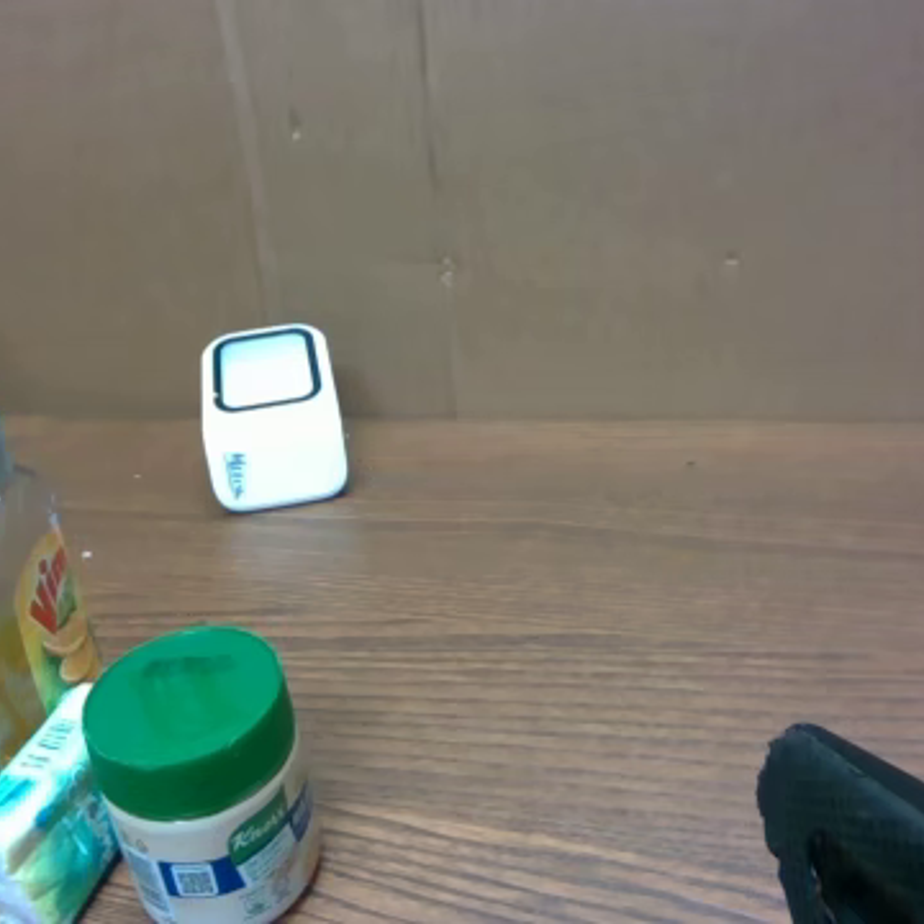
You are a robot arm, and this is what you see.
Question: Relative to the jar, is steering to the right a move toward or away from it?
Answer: Away from

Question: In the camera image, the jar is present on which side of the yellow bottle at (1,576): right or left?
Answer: Right

